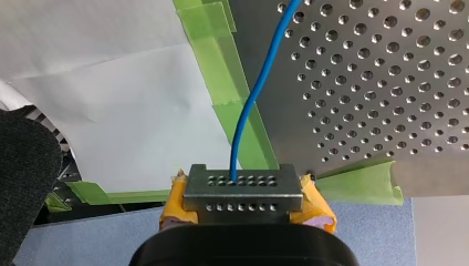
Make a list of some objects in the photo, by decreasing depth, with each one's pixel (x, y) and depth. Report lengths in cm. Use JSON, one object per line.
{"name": "green tape", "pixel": [53, 203], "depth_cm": 55.5}
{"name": "green tape", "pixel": [90, 193], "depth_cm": 52.1}
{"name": "white paper sheet", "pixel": [128, 123], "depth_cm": 38.5}
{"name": "green tape", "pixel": [256, 151], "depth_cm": 36.0}
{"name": "white paper sheet", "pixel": [38, 38], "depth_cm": 34.1}
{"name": "green tape", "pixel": [371, 184], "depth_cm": 34.0}
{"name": "green tape", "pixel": [207, 29], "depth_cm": 27.3}

